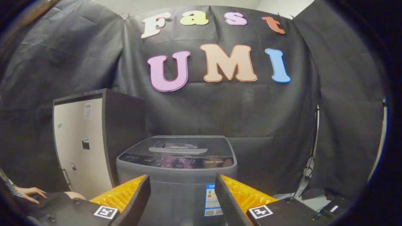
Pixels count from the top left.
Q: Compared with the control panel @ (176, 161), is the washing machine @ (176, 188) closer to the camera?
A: yep
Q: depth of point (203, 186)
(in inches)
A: 12.3 in
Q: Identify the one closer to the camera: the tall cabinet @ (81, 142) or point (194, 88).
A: the tall cabinet @ (81, 142)
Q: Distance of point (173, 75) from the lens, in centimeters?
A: 83.4 cm
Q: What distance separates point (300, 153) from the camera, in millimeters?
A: 807 mm
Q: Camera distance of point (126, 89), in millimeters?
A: 850 mm
